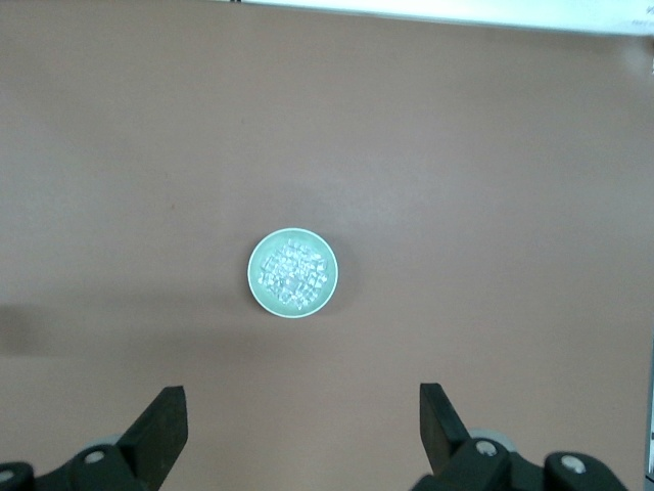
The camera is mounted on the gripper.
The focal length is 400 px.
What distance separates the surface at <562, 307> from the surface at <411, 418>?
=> Estimated: 330mm.
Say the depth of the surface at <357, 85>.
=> It's about 650mm away.
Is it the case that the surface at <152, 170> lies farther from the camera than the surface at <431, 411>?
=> Yes
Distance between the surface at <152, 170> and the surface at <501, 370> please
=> Around 674mm, point to point.
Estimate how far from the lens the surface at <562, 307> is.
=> I'd estimate 692mm.
